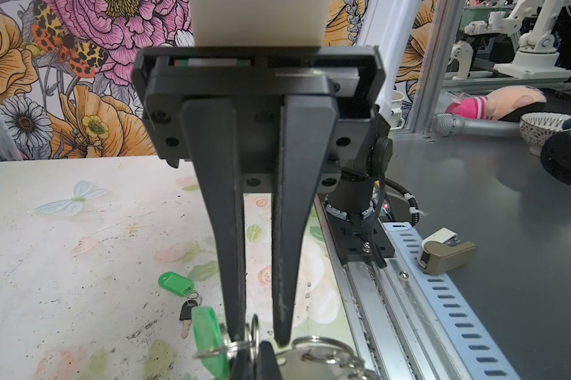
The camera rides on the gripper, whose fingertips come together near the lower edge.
(1) How much do the fingers need to go left or right to get in line with the green tag @ <173, 282>? Use cm.
Solution: 10.2 cm to the left
(2) can u tell if the key @ <187, 319> is left or right of gripper
Solution: Left
